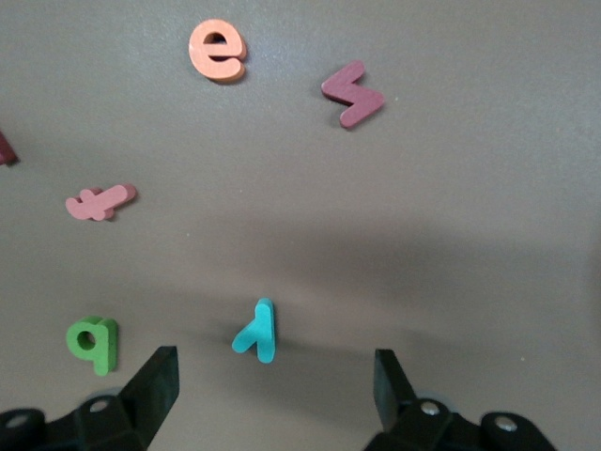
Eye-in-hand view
[request] Quick one: depth of the spot at pixel 422,81?
a: 17cm b: 28cm
[reply] a: 17cm
[request] What's the z-distance of the spot at pixel 548,351 from the camera?
a: 43cm b: 20cm
[reply] b: 20cm
[request] which is deeper the spot at pixel 480,247 or the spot at pixel 388,427
a: the spot at pixel 388,427 b: the spot at pixel 480,247
[reply] b: the spot at pixel 480,247
